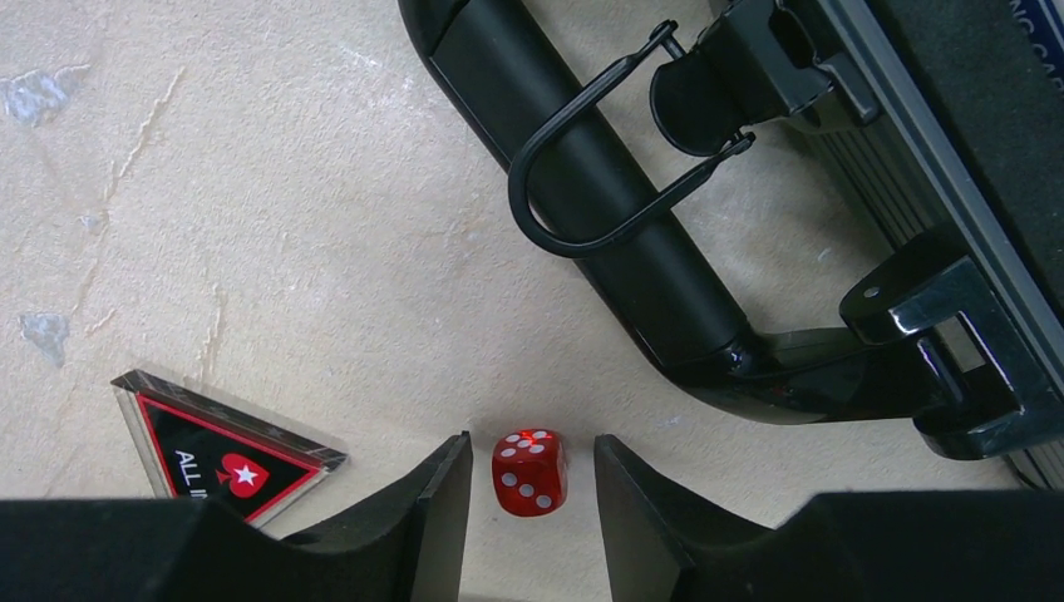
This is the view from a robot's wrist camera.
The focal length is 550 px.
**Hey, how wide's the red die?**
1.9 centimetres.

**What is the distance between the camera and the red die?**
14.2 centimetres.

